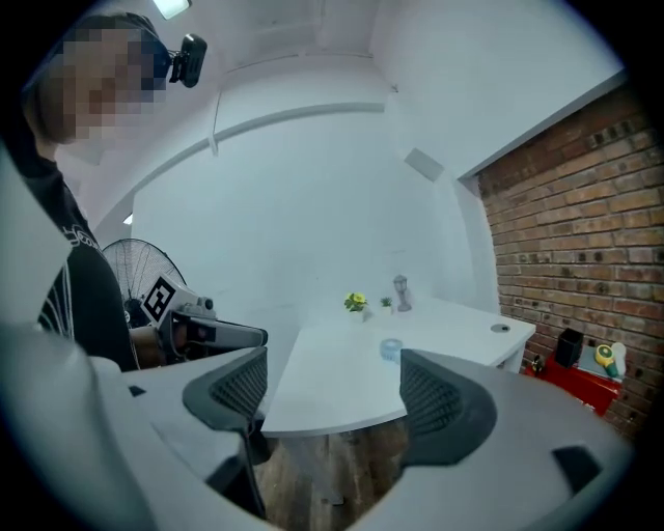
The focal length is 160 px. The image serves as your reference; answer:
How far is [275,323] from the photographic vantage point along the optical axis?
812 millimetres

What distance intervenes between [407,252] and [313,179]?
2.207 ft

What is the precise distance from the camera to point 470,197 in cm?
69.1

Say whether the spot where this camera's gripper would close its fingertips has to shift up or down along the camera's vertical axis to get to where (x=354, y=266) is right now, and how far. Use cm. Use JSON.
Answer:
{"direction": "up", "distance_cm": 6.2}

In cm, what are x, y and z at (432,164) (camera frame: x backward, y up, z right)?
(-72.1, 60.3, 58.3)

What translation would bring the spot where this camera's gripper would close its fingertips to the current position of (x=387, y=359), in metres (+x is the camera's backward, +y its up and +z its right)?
(-0.293, -0.210, 0.167)

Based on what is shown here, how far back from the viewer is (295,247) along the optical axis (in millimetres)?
816

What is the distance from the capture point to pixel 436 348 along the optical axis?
1.268ft

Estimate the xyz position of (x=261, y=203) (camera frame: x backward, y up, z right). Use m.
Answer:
(-0.807, 0.363, -0.395)

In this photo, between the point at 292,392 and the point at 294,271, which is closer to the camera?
the point at 292,392

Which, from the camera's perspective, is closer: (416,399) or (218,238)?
(416,399)

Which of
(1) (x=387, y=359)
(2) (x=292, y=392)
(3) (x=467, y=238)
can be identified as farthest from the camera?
(3) (x=467, y=238)

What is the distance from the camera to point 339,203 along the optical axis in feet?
2.705

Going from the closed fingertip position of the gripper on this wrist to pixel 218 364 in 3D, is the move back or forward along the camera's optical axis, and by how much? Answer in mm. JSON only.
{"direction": "back", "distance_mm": 49}

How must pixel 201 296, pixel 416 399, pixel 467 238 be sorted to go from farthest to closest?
pixel 201 296
pixel 467 238
pixel 416 399

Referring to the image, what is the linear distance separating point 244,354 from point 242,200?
97.5 cm

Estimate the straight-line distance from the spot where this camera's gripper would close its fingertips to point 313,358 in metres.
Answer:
0.484

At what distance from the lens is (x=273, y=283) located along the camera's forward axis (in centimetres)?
81.2

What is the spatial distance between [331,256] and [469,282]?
80.4cm

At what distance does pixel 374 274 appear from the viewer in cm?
83.1

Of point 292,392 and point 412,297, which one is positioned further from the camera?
point 412,297

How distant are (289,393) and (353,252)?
67.8 cm

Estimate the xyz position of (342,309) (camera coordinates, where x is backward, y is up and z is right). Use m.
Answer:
(-0.826, -0.225, 0.059)

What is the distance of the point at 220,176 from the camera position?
793 millimetres

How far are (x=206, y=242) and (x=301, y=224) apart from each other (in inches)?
23.46

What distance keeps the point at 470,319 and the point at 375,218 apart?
0.666m

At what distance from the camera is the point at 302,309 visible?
32.20 inches
